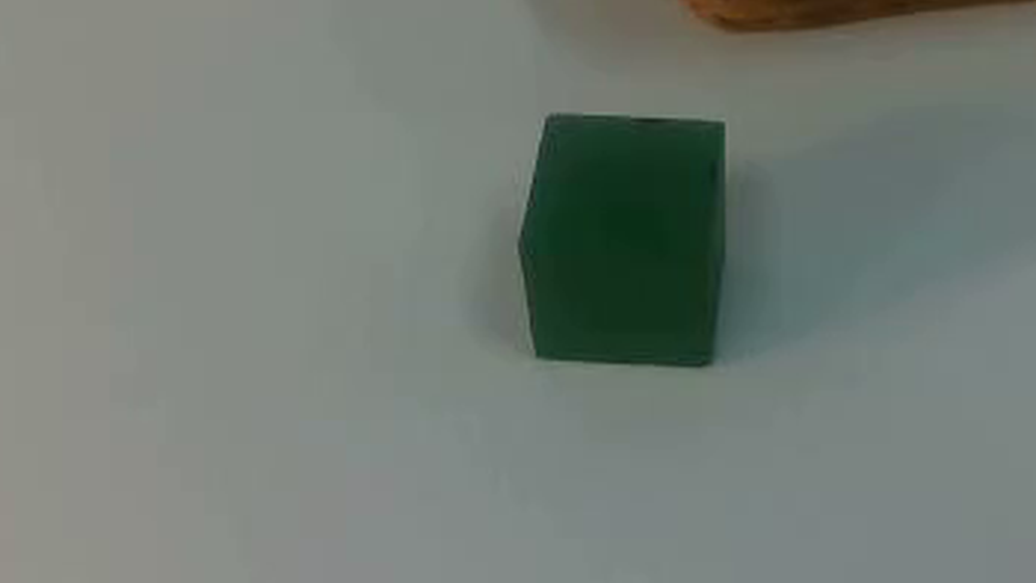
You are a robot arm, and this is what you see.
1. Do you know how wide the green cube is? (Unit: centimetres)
5.2 cm
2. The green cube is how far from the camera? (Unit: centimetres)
46.6 cm
